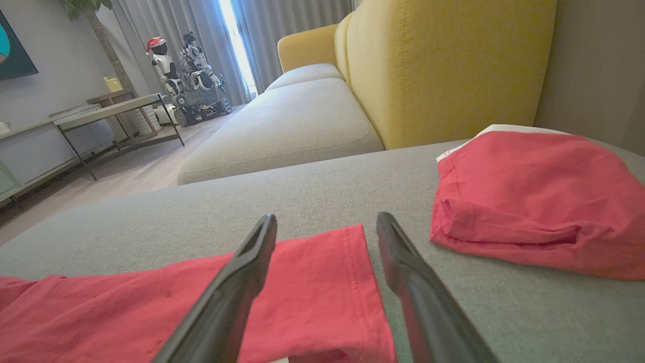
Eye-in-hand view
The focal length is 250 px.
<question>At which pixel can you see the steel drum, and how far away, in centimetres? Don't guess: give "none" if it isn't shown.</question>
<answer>none</answer>
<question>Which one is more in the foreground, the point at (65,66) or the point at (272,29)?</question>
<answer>The point at (65,66), by the look of it.</answer>
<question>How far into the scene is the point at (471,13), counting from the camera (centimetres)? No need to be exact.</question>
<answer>That's 41 centimeters.</answer>
